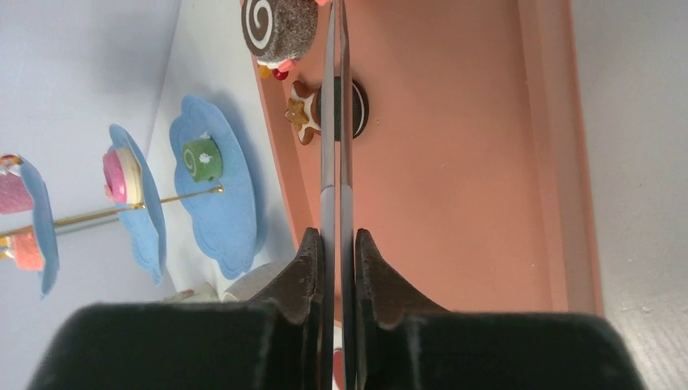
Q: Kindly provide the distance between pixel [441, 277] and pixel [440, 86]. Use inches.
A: Around 5.0 inches.
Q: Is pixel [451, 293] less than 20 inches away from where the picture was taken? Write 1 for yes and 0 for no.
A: 1
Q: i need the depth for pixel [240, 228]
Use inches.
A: Around 19.1 inches.
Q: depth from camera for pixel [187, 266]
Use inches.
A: Around 29.0 inches.
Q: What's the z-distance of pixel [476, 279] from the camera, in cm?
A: Around 22.1 centimetres.
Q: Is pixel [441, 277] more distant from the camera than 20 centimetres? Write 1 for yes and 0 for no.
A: 1
